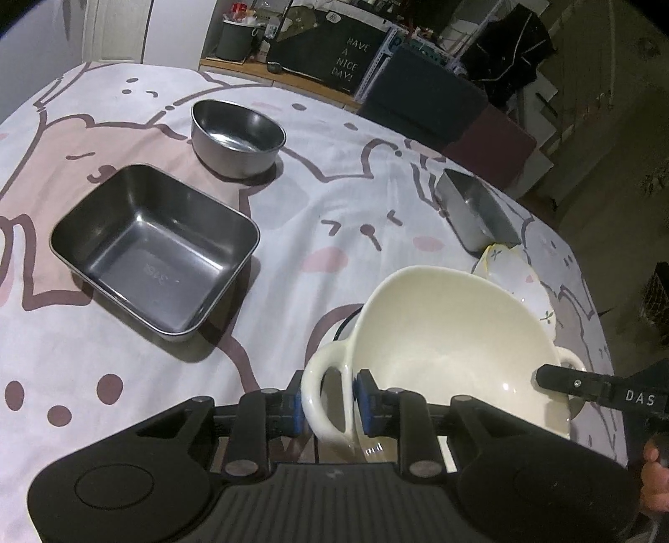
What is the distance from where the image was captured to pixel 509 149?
5.446ft

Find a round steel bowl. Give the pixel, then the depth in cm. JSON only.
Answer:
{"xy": [236, 138], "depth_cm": 30.8}

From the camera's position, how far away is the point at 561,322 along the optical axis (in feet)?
1.45

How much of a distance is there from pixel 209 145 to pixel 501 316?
29.1 centimetres

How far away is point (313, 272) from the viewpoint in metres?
0.27

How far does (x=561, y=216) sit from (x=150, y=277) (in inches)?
135.31

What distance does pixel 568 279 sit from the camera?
549mm

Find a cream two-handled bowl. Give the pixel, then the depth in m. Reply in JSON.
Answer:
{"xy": [443, 334], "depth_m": 0.213}

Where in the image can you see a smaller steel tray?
(477,209)

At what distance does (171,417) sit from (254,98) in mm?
464

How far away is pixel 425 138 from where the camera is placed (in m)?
1.05

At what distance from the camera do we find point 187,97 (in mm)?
331

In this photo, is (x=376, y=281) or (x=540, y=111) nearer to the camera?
(x=376, y=281)

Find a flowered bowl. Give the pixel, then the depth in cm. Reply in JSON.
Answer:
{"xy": [527, 278], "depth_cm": 38.1}

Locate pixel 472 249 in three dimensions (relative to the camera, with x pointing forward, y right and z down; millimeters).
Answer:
(383, 185, -74)

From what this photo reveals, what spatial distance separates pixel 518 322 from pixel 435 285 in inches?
2.98

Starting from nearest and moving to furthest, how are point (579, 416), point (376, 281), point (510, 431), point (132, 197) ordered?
point (510, 431)
point (132, 197)
point (376, 281)
point (579, 416)

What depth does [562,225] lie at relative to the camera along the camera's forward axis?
96.07 inches

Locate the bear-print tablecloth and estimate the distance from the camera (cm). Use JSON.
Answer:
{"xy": [293, 217], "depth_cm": 29.3}

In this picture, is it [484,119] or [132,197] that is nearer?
[132,197]

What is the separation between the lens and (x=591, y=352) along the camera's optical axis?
0.46 meters

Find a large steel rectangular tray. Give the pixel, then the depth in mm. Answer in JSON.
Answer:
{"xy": [155, 251], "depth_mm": 218}

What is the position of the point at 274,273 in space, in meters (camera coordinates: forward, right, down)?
(0.251, -0.048, -0.025)
